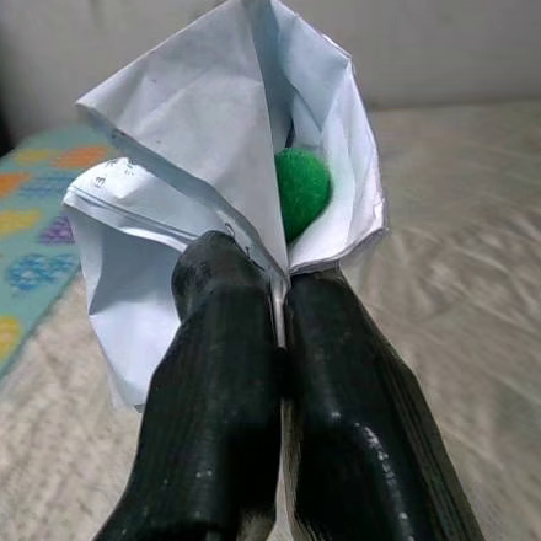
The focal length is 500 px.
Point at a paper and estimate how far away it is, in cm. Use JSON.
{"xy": [198, 113], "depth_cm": 9.3}
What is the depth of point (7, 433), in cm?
57.1
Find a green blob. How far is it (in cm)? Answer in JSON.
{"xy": [303, 175], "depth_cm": 10.4}
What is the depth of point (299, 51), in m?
0.11
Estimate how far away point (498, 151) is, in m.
0.99
